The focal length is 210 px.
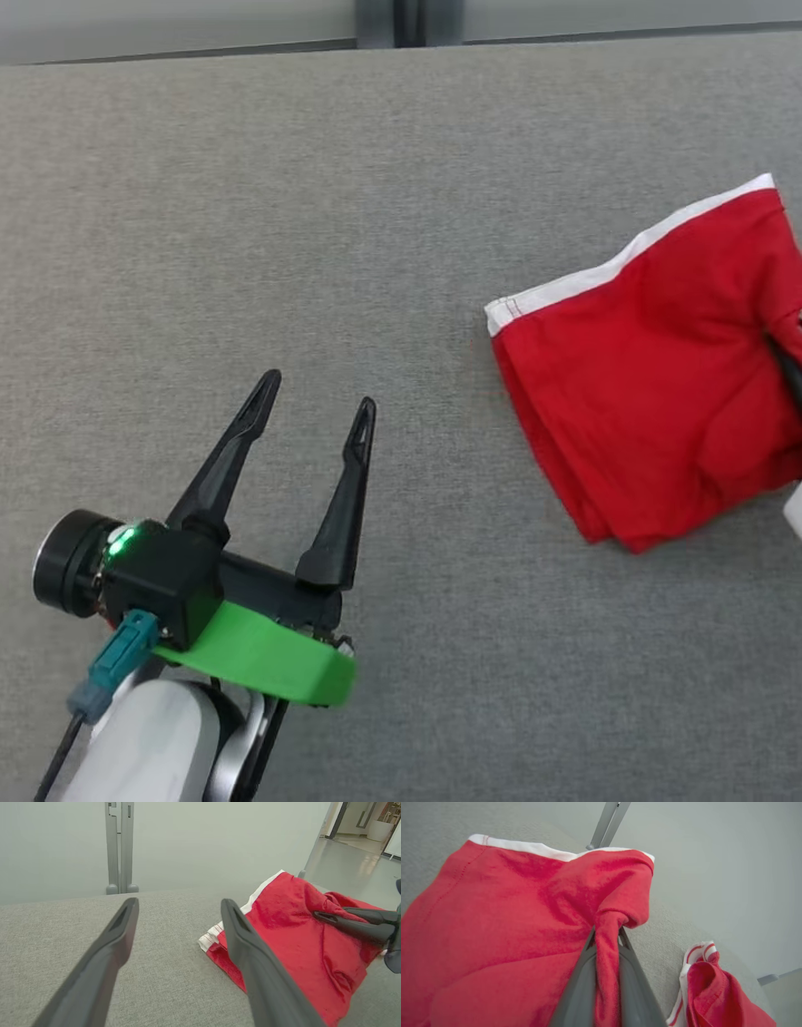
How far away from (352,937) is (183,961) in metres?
0.204

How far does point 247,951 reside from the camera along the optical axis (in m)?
0.085

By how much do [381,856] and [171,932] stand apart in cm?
393.6

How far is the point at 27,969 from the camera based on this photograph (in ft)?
0.668

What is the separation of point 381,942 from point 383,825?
15.774 ft

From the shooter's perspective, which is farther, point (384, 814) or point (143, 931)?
point (384, 814)

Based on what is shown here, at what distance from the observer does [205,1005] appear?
22.0cm

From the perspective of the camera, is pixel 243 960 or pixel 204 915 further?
pixel 204 915

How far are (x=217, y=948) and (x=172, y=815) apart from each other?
532 millimetres

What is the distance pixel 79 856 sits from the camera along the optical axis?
1.883 feet

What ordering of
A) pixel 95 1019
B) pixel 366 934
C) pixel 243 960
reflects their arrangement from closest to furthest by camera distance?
1. pixel 95 1019
2. pixel 243 960
3. pixel 366 934

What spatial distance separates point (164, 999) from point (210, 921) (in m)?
0.164

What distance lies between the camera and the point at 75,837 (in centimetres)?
54.0

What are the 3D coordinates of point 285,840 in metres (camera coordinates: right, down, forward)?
(0.392, -0.343, 0.971)

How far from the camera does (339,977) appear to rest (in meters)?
0.255

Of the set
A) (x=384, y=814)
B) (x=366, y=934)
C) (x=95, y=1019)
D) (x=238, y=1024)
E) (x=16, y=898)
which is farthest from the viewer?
(x=384, y=814)

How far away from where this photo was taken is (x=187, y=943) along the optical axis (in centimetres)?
29.0

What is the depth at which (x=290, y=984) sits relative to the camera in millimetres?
72

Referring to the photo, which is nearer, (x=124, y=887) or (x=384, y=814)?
(x=124, y=887)

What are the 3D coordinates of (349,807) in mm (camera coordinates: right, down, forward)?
(2561, -1852, 3612)

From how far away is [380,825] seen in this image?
12.271 feet

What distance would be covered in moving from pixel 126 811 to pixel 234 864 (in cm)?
50.2

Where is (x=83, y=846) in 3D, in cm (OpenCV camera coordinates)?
(-35.5, -20.6, 56.3)
